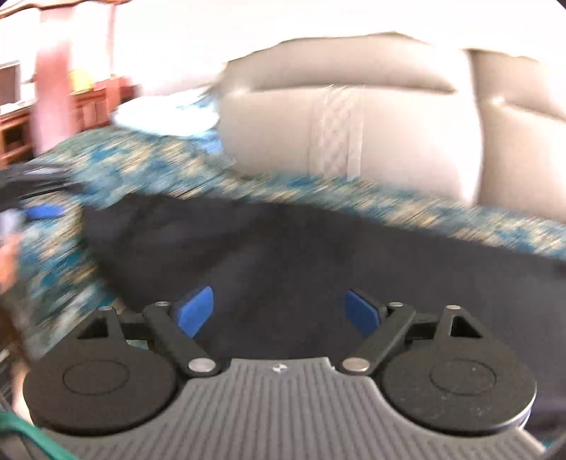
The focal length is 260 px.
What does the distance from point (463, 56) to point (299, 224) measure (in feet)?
1.87

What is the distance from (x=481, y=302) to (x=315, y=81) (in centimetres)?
55.9

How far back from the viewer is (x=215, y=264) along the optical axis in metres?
0.27

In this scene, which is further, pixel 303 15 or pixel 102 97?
pixel 102 97

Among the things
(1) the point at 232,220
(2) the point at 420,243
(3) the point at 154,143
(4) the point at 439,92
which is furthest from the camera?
(3) the point at 154,143

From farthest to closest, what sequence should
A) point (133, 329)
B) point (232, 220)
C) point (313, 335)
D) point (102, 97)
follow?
point (102, 97) → point (232, 220) → point (313, 335) → point (133, 329)

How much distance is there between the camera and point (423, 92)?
1.495 ft

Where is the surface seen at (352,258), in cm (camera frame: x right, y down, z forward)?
(6.9, 3.1, 24.7)

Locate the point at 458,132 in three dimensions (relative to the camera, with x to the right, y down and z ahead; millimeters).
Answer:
(363, -189, 426)

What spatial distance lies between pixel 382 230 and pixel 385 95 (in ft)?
1.20

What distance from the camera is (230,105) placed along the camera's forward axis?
0.64 m

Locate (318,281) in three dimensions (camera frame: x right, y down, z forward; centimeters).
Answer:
(3.4, 5.0, 23.1)

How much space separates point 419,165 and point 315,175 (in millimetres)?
218

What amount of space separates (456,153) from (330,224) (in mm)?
359

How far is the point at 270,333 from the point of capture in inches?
7.52

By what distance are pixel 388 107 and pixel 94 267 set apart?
1.891 ft

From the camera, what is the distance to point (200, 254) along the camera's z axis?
28.3 centimetres

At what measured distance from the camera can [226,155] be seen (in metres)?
0.65

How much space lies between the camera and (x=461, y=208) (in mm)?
352

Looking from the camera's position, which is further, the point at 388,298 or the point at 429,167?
the point at 429,167

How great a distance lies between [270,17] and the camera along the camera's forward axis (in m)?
0.65

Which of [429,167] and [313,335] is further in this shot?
[429,167]

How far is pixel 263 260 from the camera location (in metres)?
0.26
